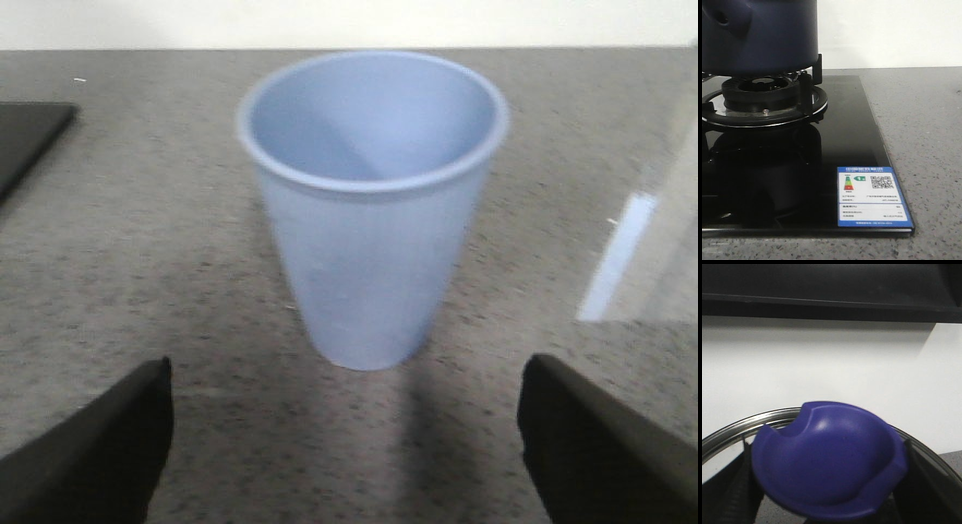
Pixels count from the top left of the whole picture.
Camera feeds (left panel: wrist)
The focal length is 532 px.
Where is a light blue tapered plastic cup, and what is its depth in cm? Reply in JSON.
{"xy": [371, 206], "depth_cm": 14.3}
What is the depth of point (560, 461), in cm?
9.5
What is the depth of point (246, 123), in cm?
16.6
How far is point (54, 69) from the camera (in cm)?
43.6
